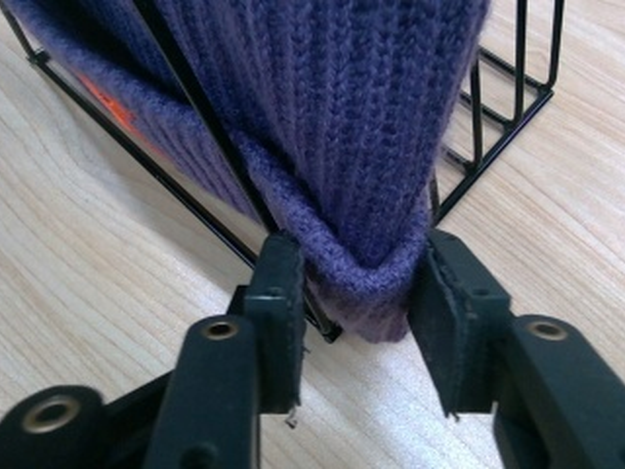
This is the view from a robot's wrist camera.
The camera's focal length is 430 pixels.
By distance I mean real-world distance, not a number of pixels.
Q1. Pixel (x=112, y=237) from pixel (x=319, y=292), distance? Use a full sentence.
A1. The distance separating pixel (x=112, y=237) and pixel (x=319, y=292) is roughly 10.7 centimeters.

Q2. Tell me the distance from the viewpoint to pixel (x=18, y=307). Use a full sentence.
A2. Looking through the camera, pixel (x=18, y=307) is about 15.5 centimeters away.

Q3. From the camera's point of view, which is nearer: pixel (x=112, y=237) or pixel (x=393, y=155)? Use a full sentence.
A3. Of the two, pixel (x=112, y=237) and pixel (x=393, y=155), the one nearest the camera is pixel (x=393, y=155).

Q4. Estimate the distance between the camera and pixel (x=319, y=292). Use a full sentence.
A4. The camera sees pixel (x=319, y=292) at a depth of 9.7 centimeters.

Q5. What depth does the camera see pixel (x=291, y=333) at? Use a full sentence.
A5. The distance from the camera to pixel (x=291, y=333) comes out to 7.3 centimeters.

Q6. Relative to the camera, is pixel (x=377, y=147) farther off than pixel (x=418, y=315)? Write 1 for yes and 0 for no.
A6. 0

